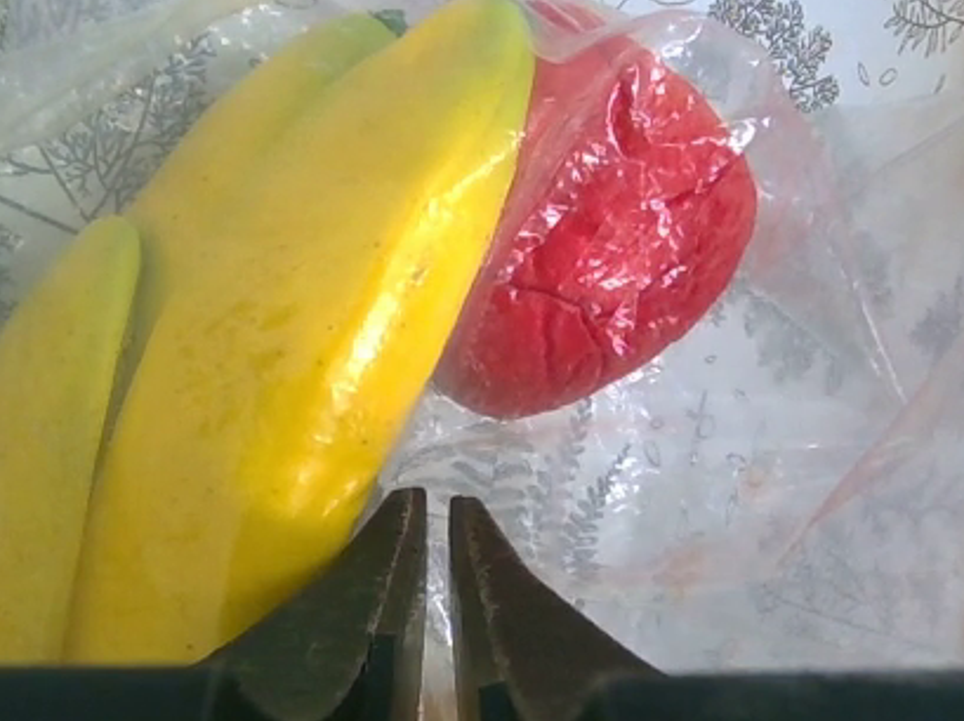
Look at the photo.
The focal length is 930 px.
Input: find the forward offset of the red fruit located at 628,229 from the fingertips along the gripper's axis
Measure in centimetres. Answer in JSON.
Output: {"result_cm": 3}
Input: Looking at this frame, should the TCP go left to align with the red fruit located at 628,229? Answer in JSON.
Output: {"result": false}
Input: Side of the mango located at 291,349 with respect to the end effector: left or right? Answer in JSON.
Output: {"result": "left"}
